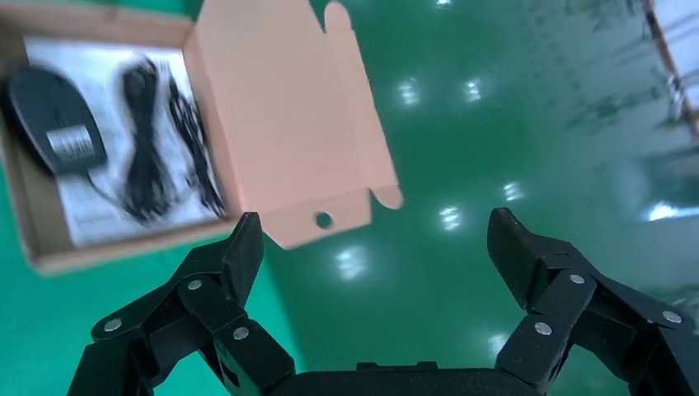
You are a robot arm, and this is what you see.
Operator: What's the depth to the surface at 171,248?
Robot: Approx. 0.386m.
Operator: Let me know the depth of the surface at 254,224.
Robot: Approx. 0.137m.
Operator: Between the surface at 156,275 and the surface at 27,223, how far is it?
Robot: Approx. 0.116m.
